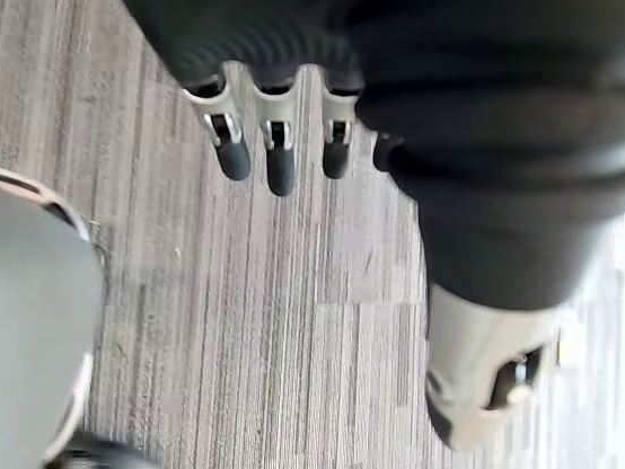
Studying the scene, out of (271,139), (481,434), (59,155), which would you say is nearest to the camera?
(481,434)

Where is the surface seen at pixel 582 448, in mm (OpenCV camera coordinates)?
(881, 697, 1077)

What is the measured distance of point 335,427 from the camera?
0.695m

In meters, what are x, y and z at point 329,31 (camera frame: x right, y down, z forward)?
(0.003, -0.038, 0.066)

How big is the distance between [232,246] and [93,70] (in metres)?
0.325

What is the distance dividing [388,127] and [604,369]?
5.103ft

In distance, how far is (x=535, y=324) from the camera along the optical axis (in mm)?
68

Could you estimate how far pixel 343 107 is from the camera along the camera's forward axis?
141 mm

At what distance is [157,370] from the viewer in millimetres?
534

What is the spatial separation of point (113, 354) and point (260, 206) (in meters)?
0.324

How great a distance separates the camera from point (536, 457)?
971mm

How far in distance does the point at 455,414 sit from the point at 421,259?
73.1cm

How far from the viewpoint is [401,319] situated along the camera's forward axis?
2.538ft

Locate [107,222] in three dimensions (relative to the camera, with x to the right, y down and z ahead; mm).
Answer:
(-298, -17, 506)

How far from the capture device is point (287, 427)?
0.645m

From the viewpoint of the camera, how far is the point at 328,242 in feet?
2.267

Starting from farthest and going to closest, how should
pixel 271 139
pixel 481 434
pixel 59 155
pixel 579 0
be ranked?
pixel 59 155 → pixel 271 139 → pixel 481 434 → pixel 579 0

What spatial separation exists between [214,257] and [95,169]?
21.4 centimetres

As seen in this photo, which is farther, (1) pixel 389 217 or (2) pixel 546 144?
(1) pixel 389 217

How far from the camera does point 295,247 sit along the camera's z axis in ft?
2.155

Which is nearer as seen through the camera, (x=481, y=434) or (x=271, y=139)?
(x=481, y=434)

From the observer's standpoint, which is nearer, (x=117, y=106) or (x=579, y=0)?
(x=579, y=0)

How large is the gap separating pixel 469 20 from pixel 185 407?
2.090ft
